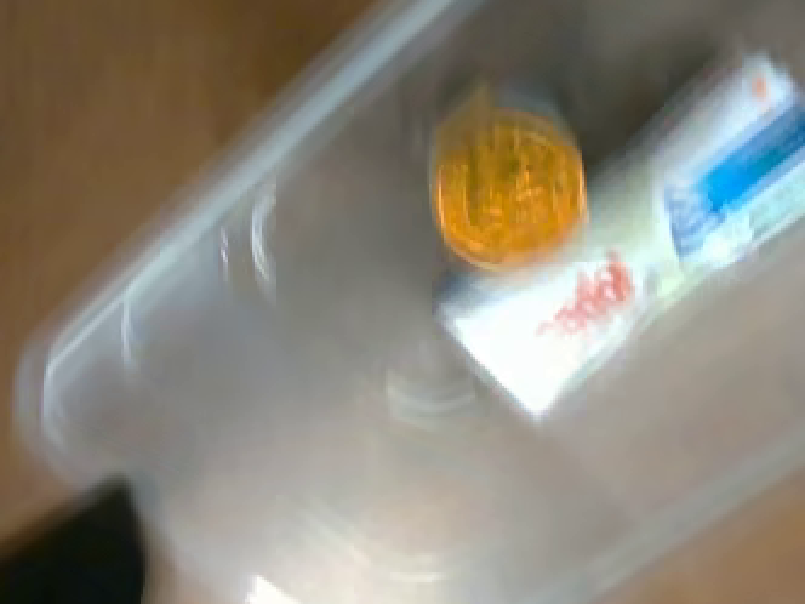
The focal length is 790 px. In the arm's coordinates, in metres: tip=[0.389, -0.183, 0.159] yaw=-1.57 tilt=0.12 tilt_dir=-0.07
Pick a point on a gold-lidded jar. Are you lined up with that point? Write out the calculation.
Gold-lidded jar: at (505, 175)
Spot straight below the gripper: (506, 214)
Gap right in the picture ≈ 0.000 m
Gap up in the picture ≈ 0.010 m
Picture right, in the arm's axes = (cos(yaw), sin(yaw)) = (cos(-1.57), sin(-1.57)) = (0.001, -1.000)
Picture up, in the arm's axes = (-sin(yaw), cos(yaw)) = (1.000, 0.001)
Move = gap right × picture right + gap up × picture up = 0.000 × (0.001, -1.000) + 0.010 × (1.000, 0.001) = (0.010, 0.000) m
Goal = tip + move = (0.389, -0.183) + (0.010, 0.000) = (0.399, -0.183) m
Length of the move = √(0.010² + 0.000²) = 0.010 m
Lined up (within 0.02 m)? 0.010 < 0.02, so yes
